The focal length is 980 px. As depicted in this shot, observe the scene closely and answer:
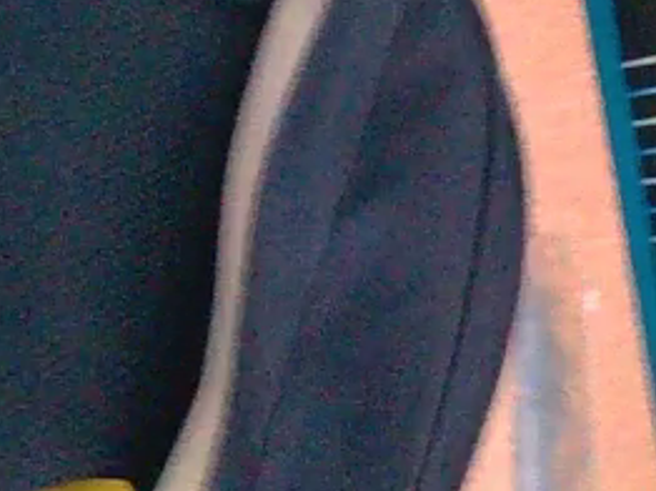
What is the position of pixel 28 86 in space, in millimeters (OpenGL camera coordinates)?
(-61, 33, -206)

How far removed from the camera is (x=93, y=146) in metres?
0.215

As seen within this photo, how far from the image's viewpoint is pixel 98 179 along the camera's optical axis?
0.707 feet

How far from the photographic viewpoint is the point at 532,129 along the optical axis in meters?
0.483

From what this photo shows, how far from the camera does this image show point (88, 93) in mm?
215

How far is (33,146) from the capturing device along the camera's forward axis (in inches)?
8.09

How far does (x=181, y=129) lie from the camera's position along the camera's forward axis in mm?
231

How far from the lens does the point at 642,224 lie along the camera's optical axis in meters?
0.593

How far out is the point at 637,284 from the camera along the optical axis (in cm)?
59.0

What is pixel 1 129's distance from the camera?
0.201 metres
